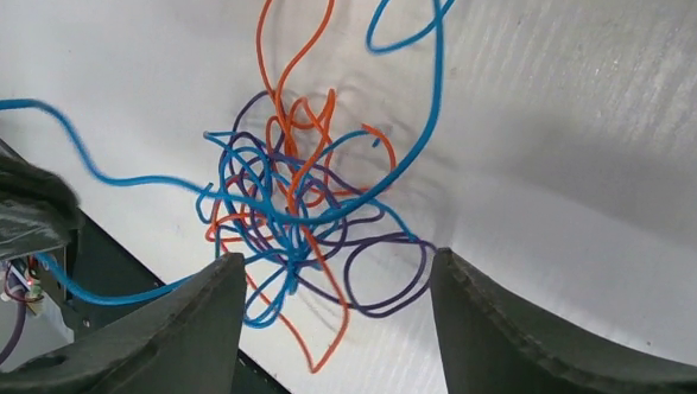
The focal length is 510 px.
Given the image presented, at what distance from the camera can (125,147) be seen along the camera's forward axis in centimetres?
31.0

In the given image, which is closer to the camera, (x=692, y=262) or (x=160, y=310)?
(x=160, y=310)

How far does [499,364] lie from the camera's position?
87 millimetres

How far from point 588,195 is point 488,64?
2.00 inches

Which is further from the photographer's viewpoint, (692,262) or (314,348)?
(314,348)

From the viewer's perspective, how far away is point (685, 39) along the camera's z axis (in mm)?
132

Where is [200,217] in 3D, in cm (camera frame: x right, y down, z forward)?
(-8.0, 1.1, 27.5)

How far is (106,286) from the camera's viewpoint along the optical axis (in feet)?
1.194

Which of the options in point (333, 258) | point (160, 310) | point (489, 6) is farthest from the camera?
point (333, 258)

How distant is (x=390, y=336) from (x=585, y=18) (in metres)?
0.136

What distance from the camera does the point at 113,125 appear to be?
0.314 m

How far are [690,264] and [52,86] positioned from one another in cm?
38.1

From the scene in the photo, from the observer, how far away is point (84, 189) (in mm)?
353

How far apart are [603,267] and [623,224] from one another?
0.015 m

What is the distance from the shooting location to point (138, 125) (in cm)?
29.6

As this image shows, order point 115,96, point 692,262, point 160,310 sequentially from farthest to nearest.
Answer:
point 115,96, point 692,262, point 160,310

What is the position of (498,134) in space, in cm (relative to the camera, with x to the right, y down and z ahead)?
(4.8, -2.0, 16.7)

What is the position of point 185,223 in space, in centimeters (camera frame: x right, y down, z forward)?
(-9.1, 1.5, 28.5)

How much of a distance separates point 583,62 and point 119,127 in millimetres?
263

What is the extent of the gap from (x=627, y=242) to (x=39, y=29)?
0.379m

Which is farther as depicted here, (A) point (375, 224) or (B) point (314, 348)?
(B) point (314, 348)

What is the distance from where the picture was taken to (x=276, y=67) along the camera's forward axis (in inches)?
8.67

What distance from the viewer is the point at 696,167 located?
136 mm
